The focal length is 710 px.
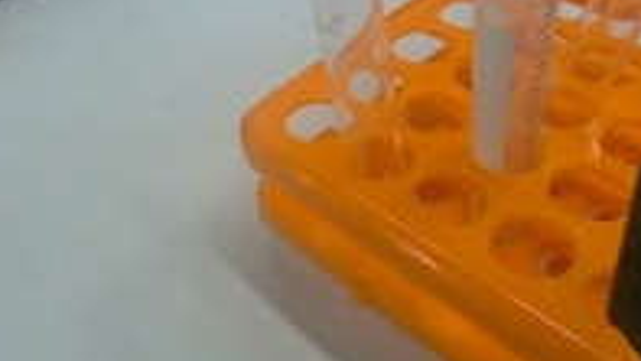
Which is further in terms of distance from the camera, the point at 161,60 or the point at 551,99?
the point at 161,60

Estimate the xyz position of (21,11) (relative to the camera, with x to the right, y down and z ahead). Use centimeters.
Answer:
(-15.3, -8.7, 34.6)

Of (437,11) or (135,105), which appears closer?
(437,11)

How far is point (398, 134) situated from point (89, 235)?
116mm

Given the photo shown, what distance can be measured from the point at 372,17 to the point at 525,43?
0.104ft

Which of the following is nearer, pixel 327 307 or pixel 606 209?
pixel 606 209

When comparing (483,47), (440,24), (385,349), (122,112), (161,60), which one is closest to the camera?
(483,47)

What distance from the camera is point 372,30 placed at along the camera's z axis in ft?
0.527

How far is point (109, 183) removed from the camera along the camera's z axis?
0.840ft

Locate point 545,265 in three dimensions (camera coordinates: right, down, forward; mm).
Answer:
(50, 19, 168)

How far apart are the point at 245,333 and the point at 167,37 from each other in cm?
16.5

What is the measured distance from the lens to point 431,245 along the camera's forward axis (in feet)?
0.550

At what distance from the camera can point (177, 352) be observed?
205 mm

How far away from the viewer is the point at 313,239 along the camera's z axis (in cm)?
20.2

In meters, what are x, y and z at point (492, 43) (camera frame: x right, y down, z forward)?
(0.035, -0.029, 0.157)

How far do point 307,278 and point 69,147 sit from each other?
11.5 cm

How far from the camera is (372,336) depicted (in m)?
0.207

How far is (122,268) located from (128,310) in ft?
0.058

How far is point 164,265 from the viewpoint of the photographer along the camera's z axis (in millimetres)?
228

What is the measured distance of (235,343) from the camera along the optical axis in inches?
8.15

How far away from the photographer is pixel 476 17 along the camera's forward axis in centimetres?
15.8

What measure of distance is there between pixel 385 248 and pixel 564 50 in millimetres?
82

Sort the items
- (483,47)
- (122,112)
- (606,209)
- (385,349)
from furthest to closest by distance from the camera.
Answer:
(122,112) > (385,349) > (606,209) > (483,47)
